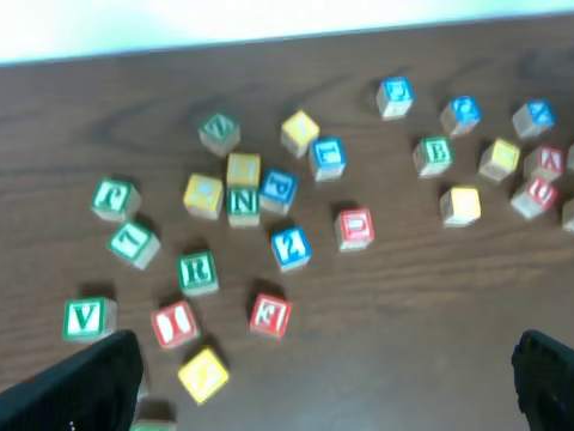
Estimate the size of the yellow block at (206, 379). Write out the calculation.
Actual size ≈ 3.1 cm
Edges: (191, 361), (216, 390)
Size in the image = √((216 - 191)² + (390 - 361)²) = 38 px
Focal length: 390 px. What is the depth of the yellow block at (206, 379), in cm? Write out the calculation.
Depth = focal length × actual size / size in the image = 390 × 3.1 / 38 = 31.8 cm
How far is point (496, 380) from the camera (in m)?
0.380
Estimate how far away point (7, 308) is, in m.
0.333
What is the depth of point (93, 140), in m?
0.394
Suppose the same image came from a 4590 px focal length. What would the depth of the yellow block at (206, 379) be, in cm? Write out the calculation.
Depth = focal length × actual size / size in the image = 4590 × 3.1 / 38 = 374.4 cm
